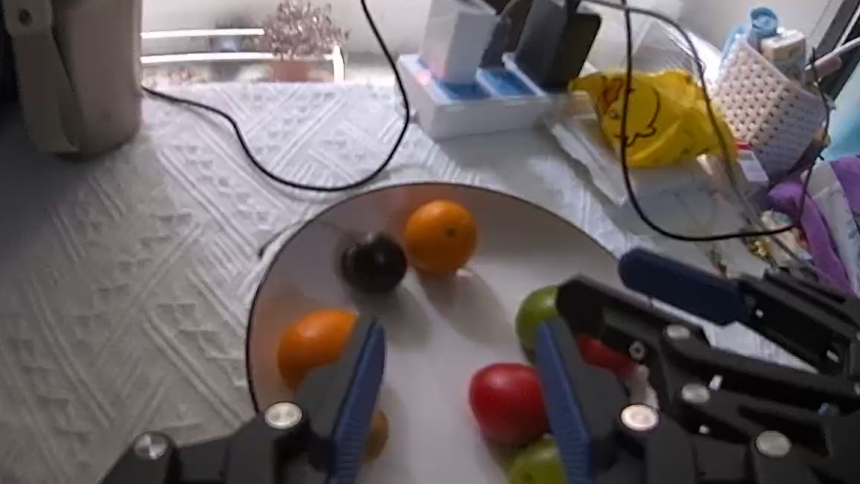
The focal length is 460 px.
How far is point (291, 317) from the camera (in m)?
0.160
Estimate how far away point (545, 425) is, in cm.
14.7
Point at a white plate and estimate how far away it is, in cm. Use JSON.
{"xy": [497, 212], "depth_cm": 23.0}
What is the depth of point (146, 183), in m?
0.206
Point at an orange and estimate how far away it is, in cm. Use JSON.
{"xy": [441, 237], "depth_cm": 19.6}
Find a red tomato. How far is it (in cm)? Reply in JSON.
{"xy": [506, 401], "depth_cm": 14.8}
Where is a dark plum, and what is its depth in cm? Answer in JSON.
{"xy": [373, 262], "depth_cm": 18.5}
